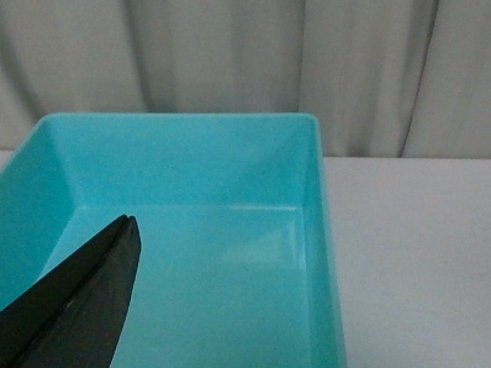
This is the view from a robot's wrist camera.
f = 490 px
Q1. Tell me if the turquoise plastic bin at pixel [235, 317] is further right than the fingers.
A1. No.

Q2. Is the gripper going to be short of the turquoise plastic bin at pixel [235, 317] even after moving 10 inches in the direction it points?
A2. No.

